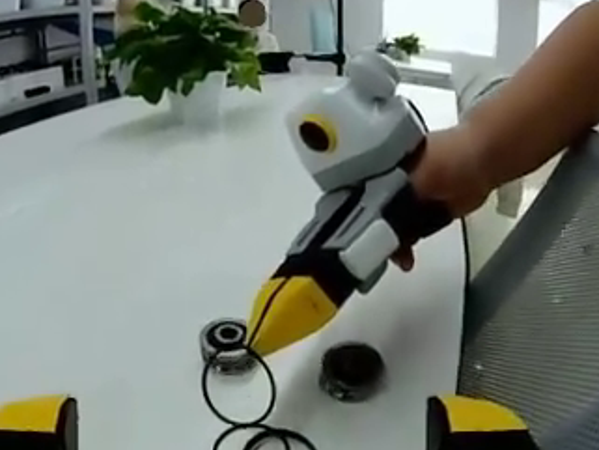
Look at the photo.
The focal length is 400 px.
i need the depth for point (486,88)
Point (486,88) sits about 1079 millimetres away.
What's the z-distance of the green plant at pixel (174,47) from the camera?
Maybe 776 millimetres.
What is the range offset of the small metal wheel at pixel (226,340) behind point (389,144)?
About 35 millimetres.
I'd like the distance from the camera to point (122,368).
The depth is 252 millimetres.
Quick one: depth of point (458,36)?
Maybe 4644 millimetres.
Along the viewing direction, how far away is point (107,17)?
Looks like 2609 millimetres.
